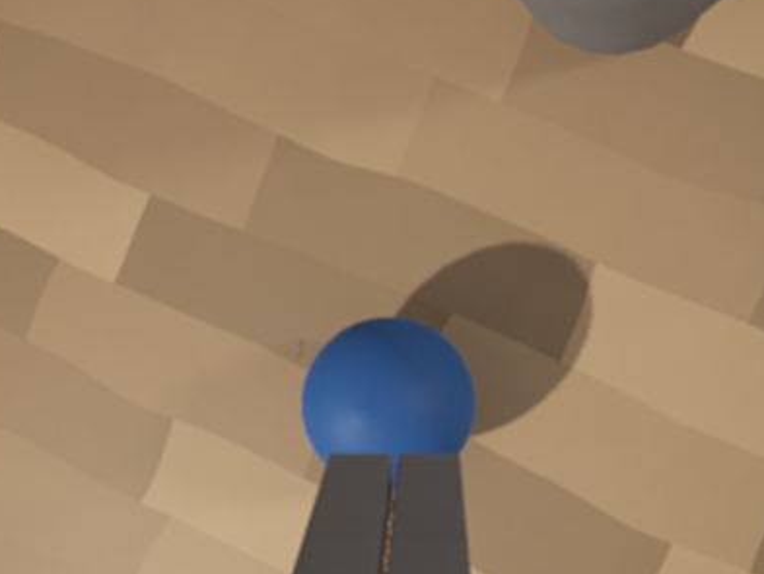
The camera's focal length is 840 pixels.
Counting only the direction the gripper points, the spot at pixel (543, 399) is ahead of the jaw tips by 67 millimetres.
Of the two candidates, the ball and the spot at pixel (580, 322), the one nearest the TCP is the ball.
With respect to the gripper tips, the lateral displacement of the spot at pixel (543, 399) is 30 millimetres to the right.
